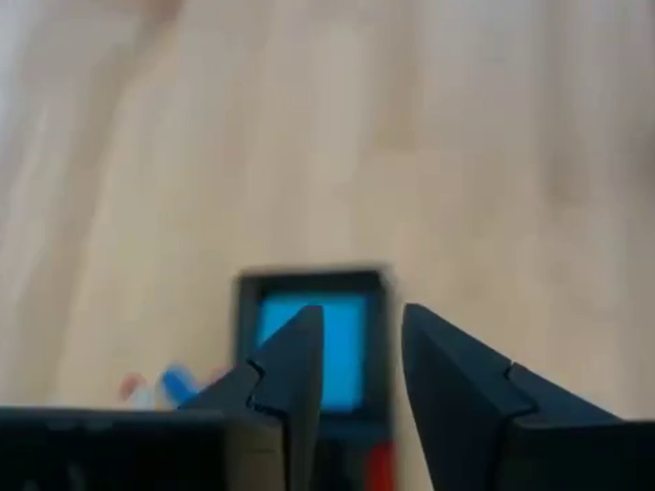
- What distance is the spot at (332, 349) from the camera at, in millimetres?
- 321 millimeters
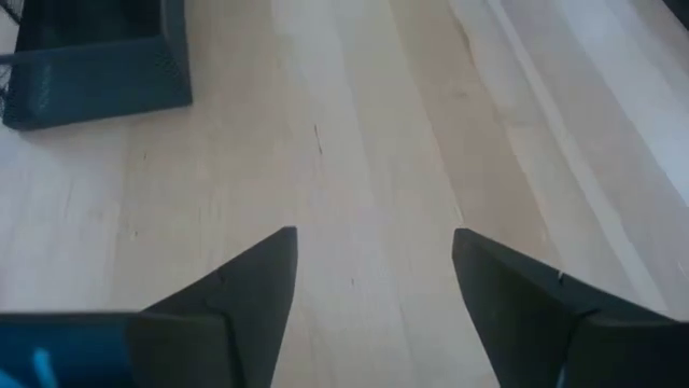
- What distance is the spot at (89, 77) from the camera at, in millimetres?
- 185 millimeters
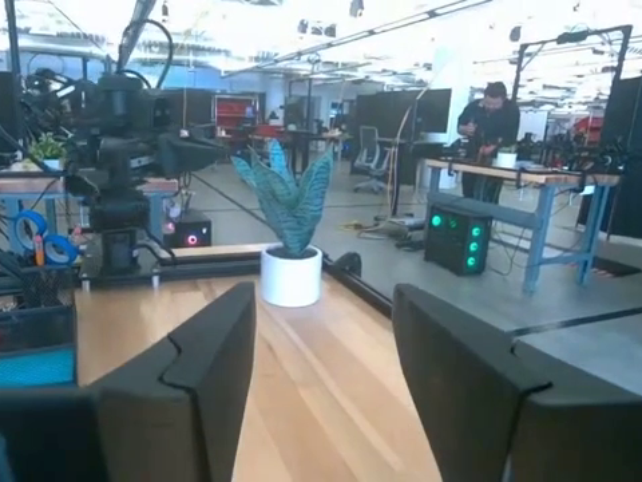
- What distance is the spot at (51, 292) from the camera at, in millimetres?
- 479 millimeters
